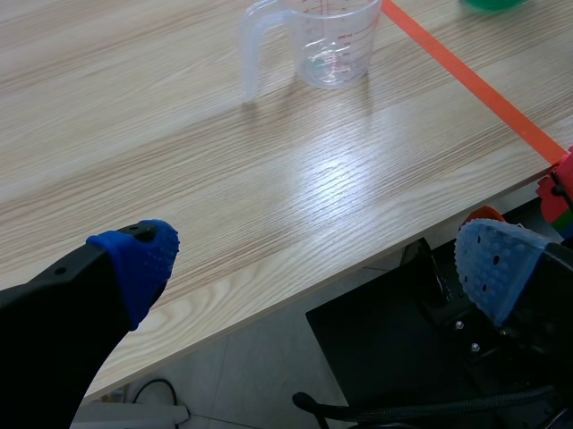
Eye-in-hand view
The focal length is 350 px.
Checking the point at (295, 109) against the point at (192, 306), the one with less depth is the point at (192, 306).
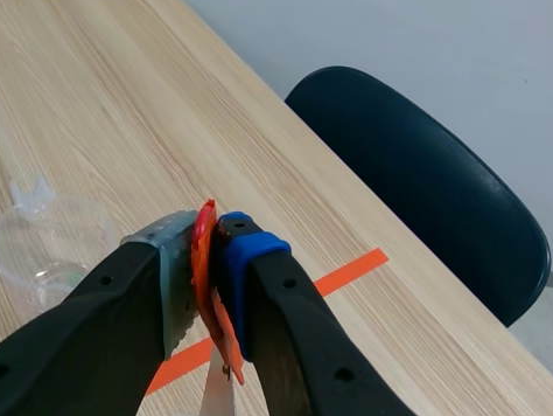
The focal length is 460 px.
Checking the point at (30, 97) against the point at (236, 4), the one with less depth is the point at (30, 97).
